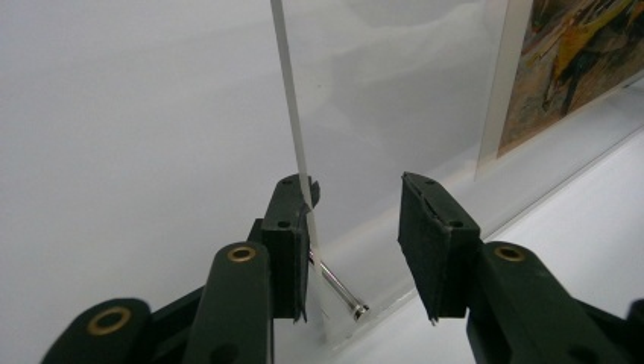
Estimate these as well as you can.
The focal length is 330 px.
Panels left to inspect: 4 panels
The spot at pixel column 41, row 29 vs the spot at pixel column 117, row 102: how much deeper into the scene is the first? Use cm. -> 4.3
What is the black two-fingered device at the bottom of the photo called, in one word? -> Gripper
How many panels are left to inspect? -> 4 panels
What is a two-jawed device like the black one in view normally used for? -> It is used for grasping and holding objects.
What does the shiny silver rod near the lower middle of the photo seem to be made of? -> It seems to be made of metal.
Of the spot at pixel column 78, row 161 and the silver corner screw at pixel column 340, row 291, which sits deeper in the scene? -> spot at pixel column 78, row 161
